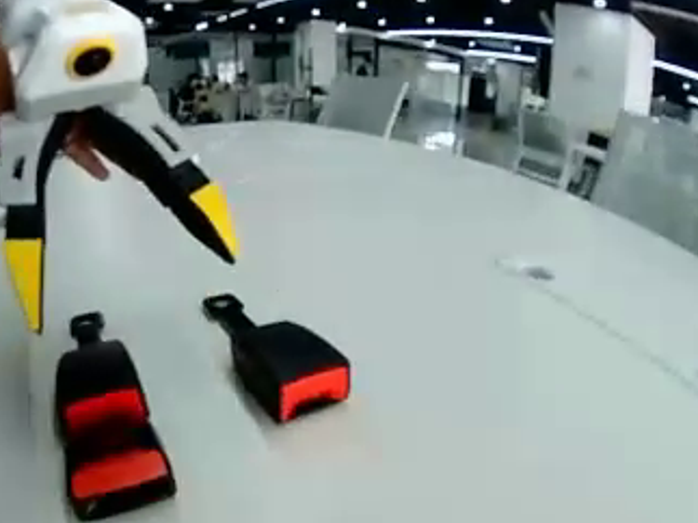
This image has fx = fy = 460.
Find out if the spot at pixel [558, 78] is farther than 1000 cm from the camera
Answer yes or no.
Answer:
No
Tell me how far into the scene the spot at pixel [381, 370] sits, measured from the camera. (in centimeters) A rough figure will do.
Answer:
29 cm
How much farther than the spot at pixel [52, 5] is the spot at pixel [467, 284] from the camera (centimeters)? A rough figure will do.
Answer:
27 cm
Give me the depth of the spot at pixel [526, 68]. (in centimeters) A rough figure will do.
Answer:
554 cm
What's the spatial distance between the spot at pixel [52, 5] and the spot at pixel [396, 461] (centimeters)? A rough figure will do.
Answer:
30 cm
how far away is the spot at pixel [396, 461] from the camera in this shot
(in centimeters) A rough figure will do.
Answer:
22 cm
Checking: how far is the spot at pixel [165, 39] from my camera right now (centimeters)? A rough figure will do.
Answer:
548 cm
